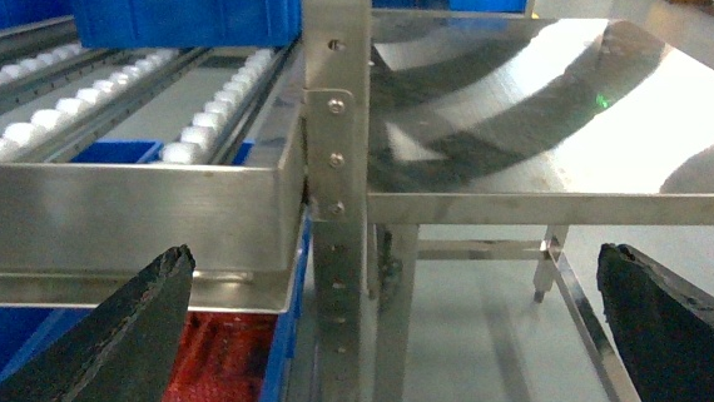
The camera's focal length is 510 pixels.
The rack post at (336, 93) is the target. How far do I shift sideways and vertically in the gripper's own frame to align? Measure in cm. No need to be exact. You'd move 2 centimeters to the left and 8 centimeters down.
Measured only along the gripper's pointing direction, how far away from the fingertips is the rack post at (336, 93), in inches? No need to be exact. Roughly 10 inches ahead of the tips.
